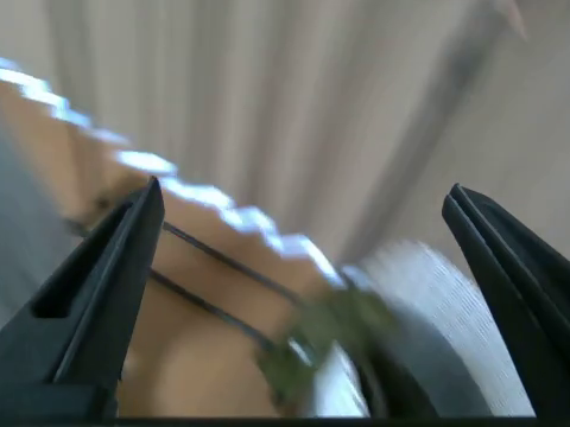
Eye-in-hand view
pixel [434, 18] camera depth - 27 inches
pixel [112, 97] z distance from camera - 43 inches
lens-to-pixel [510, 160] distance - 32 inches
